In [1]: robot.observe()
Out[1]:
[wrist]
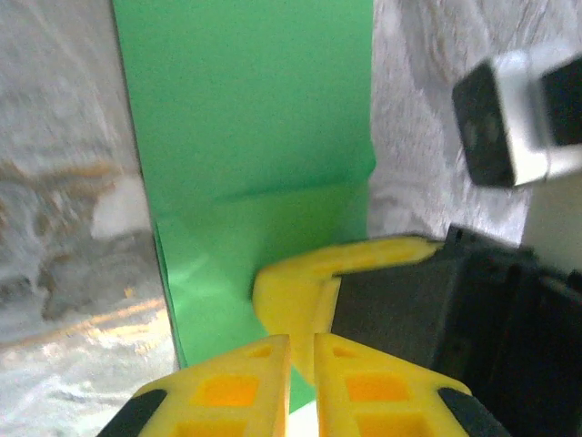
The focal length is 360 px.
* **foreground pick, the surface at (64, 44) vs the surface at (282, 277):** The surface at (64, 44)
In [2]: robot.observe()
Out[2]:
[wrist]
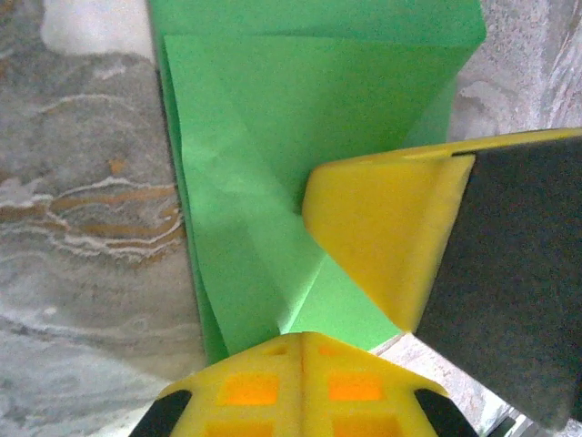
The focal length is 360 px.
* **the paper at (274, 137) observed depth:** 8.0 centimetres
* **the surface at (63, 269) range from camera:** 6.2 centimetres
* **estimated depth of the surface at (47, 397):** 6.8 centimetres
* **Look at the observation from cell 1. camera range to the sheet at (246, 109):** 11.4 centimetres
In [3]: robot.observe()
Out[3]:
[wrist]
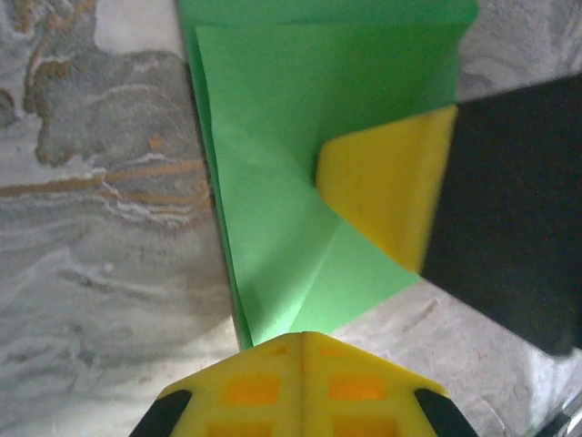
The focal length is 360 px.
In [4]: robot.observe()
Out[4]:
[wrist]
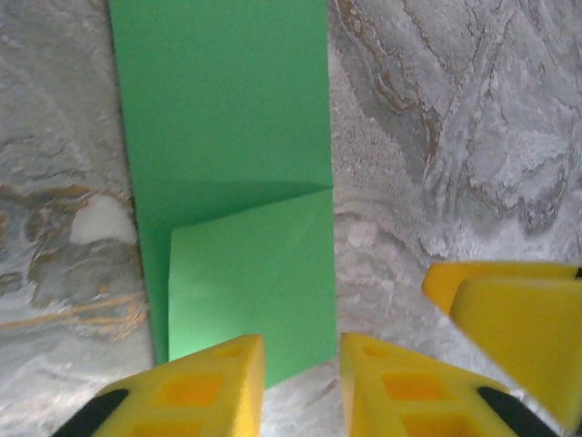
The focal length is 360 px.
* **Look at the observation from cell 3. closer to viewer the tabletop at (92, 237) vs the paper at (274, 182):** The tabletop
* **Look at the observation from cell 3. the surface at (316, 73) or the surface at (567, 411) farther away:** The surface at (567, 411)
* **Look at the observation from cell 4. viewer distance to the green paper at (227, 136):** 15.0 centimetres
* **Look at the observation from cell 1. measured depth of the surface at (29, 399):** 9.2 centimetres
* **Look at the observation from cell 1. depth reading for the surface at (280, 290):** 11.9 centimetres
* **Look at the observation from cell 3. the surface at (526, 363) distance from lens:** 27.4 centimetres
